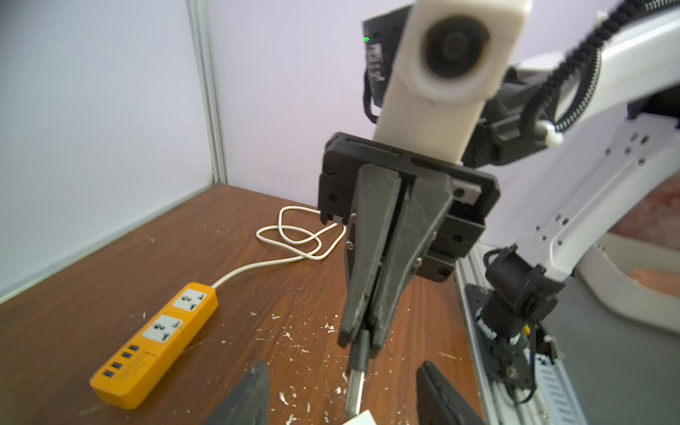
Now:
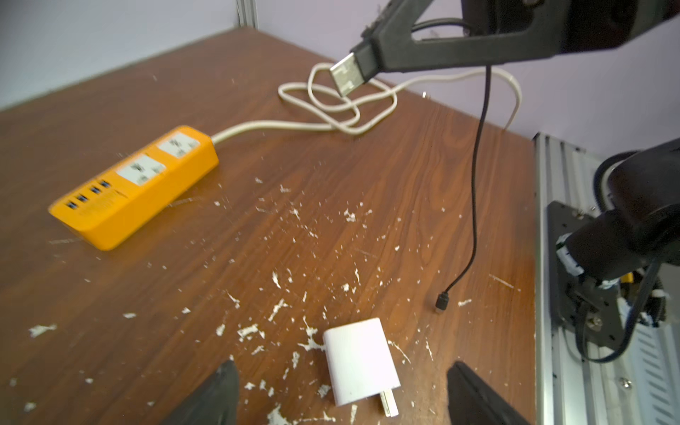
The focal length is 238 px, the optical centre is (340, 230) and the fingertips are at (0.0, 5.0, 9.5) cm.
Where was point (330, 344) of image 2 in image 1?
out of view
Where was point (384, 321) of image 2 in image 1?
[373, 411]
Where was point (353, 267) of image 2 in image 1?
[340, 372]
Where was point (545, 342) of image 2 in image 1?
[487, 397]
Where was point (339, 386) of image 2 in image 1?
out of view
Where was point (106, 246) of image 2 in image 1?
[134, 404]
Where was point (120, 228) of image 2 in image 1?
[147, 384]
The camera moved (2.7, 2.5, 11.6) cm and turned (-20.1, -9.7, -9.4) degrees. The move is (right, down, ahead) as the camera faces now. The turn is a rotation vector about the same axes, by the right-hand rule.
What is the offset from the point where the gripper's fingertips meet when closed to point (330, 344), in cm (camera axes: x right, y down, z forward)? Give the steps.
Match in image 1: out of view, so can't triangulate
Estimated depth ≈ 19.2 cm
Right of the camera ≈ -0.8 cm
Down from the camera ≈ 8.5 cm
Offset = (right, down, depth) − fingertips = (-0.8, 8.5, 19.2) − (0.0, 5.0, 9.5) = (-0.8, 3.5, 9.7) cm
If I closed now, would that point be between the fingertips? no
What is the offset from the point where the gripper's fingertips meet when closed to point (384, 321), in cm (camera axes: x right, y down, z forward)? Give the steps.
Match in image 1: (373, 411)
Lens distortion: small
Without the rotation = (373, 411) rotated by (20.1, 9.7, 9.4) degrees = (386, 312)
Parallax in y = 312 − 321 = -9 px, too small to triangulate
Estimated depth ≈ 23.4 cm
Right of the camera ≈ 4.3 cm
Down from the camera ≈ 8.3 cm
Offset = (right, down, depth) − fingertips = (4.3, 8.3, 23.4) − (0.0, 5.0, 9.5) = (4.3, 3.3, 13.9) cm
If I closed now, would that point be between the fingertips? no
